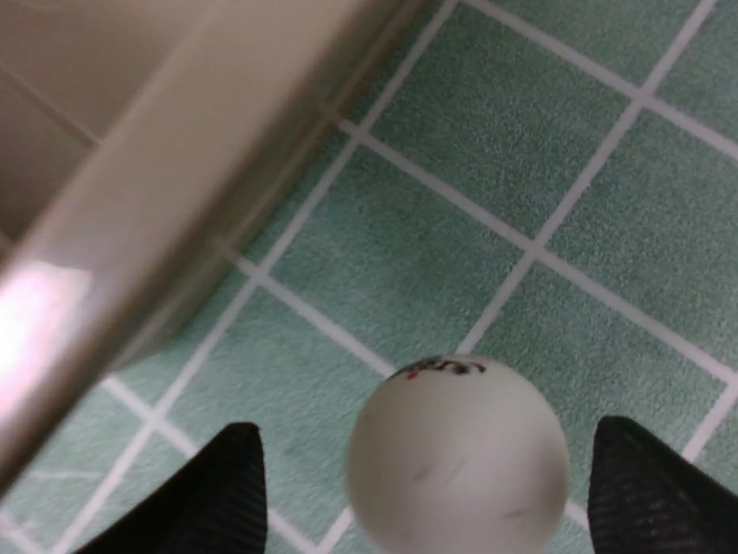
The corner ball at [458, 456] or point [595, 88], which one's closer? The corner ball at [458, 456]
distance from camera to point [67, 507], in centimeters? 16.6 centimeters
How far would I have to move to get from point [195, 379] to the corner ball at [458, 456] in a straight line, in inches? 2.9 inches
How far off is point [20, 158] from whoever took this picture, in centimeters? 18.3 centimeters
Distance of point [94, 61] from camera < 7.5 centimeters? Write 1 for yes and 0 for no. 0
